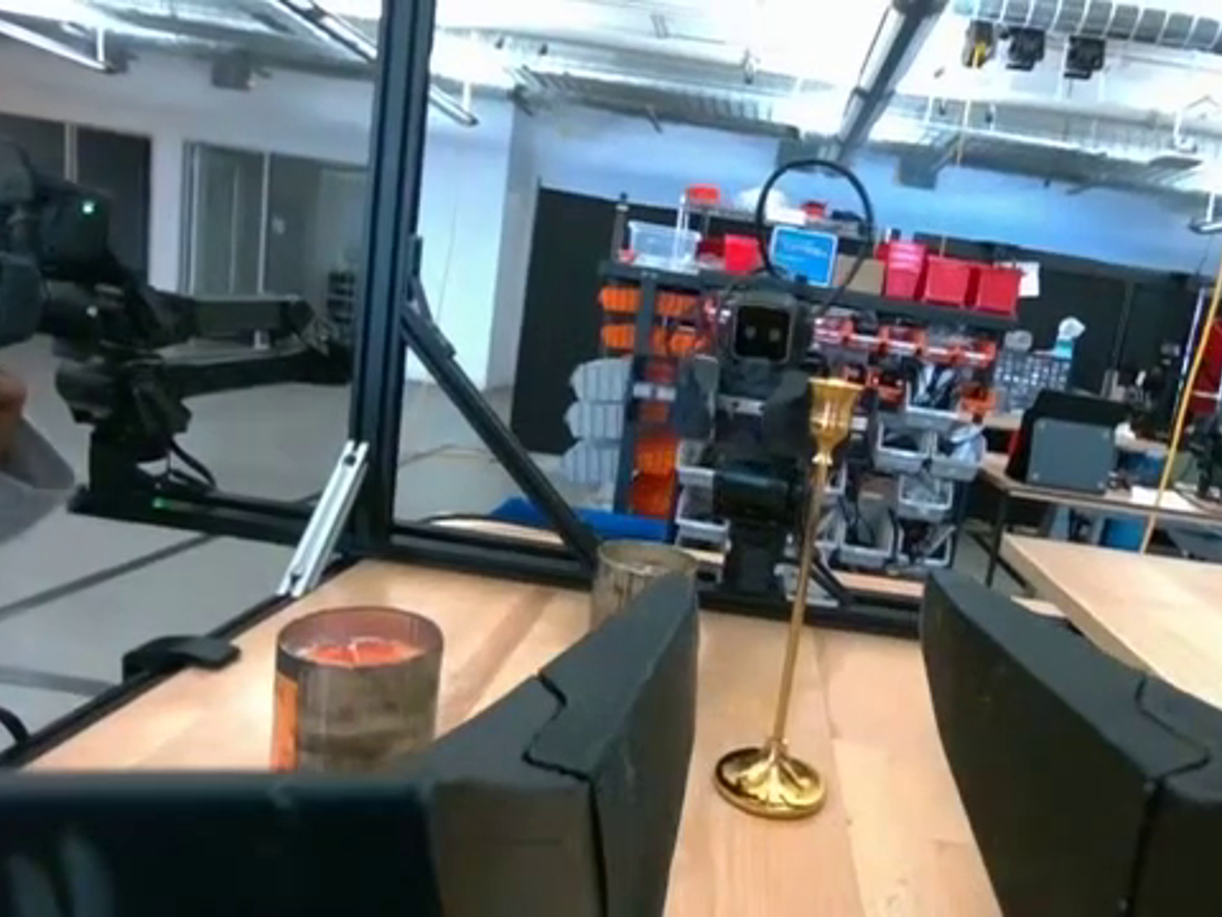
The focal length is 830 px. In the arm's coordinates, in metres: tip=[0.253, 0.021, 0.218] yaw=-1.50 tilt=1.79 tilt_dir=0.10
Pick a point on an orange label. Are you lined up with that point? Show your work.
Orange label: pixel (286, 689)
Where the gripper would land if it went straight down: below the image
Offset right in the image ≈ -0.197 m
Offset up in the image ≈ 0.259 m
Image right, in the arm's axes = (cos(yaw), sin(yaw)) = (cos(-1.50), sin(-1.50)) = (0.071, -0.997)
Image up, in the arm's axes = (-sin(yaw), cos(yaw)) = (0.997, 0.071)
Move = offset right * image right + offset up * image up = -0.197 * (0.071, -0.997) + 0.259 * (0.997, 0.071) = (0.244, 0.215) m
Target = tip + move = (0.253, 0.021) + (0.244, 0.215) = (0.497, 0.236) m
Distance to move = sqrt(0.244^2 + 0.215^2) = 0.325 m
Lined up (within 0.02 m)? 0.325 >= 0.02, so no
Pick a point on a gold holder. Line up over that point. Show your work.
Gold holder: pixel (767, 780)
Where the gripper would land if it went straight down: below the image
Offset right in the image ≈ 0.041 m
Offset up in the image ≈ 0.351 m
Image right, in the arm's axes = (cos(yaw), sin(yaw)) = (cos(-1.50), sin(-1.50)) = (0.071, -0.997)
Image up, in the arm's axes = (-sin(yaw), cos(yaw)) = (0.997, 0.071)
Move = offset right * image right + offset up * image up = 0.041 * (0.071, -0.997) + 0.351 * (0.997, 0.071) = (0.353, -0.016) m
Target = tip + move = (0.253, 0.021) + (0.353, -0.016) = (0.606, 0.005) m
Distance to move = sqrt(0.353^2 + (-0.016)^2) = 0.353 m
Already lined up (within 0.02 m)? 0.353 >= 0.02, so no
